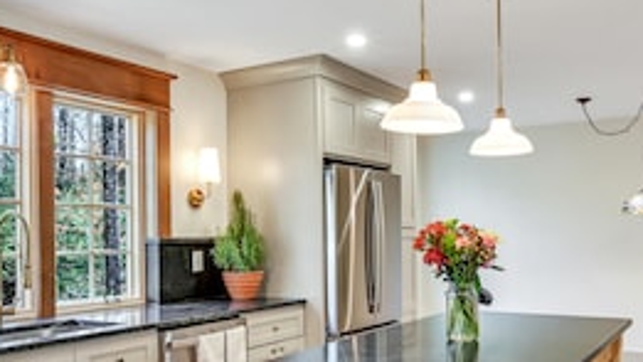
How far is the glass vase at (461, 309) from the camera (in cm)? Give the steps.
Endpoints: (464, 282), (463, 343)
Real span ≈ 24.6 cm
Apparent span = √((464 - 463)² + (343 - 282)²) = 61 px
Focal length ≈ 670 px
Depth = focal length · real span / apparent span = 670 · 24.6 / 61 = 270.2 cm
